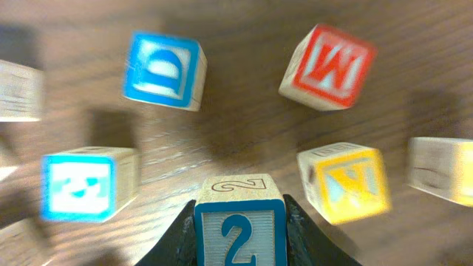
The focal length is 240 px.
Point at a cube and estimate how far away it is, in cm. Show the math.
Position in the image: (240, 207)
Edges: (194, 220), (285, 220)
Size in the image = 285 − 194 = 91 px
Actual size ≈ 2.9 cm
Depth = focal length × actual size / size in the image = 240 × 2.9 / 91 = 7.6 cm
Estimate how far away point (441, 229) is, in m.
0.146
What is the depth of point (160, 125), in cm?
14.0
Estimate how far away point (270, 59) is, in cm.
14.0
